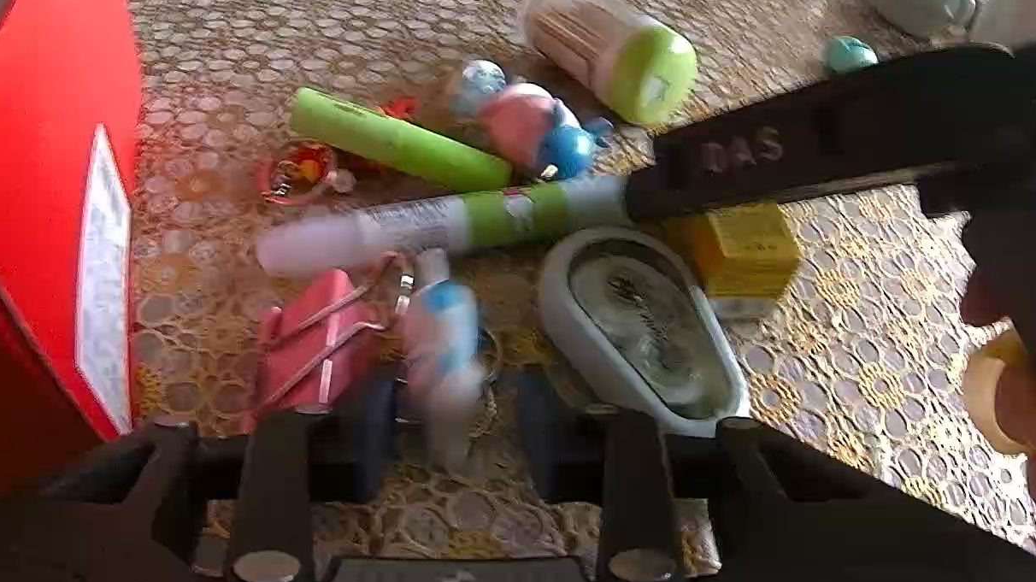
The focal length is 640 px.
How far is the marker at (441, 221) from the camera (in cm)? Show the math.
True span ≈ 1.7 cm
Endpoints: (438, 198), (446, 252)
Apparent span = √((446 - 438)² + (252 - 198)²) = 55 px
Depth = focal length × true span / apparent span = 640 × 1.7 / 55 = 19.8 cm
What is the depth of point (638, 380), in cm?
16.4
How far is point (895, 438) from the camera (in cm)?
16.9
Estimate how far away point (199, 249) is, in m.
0.211
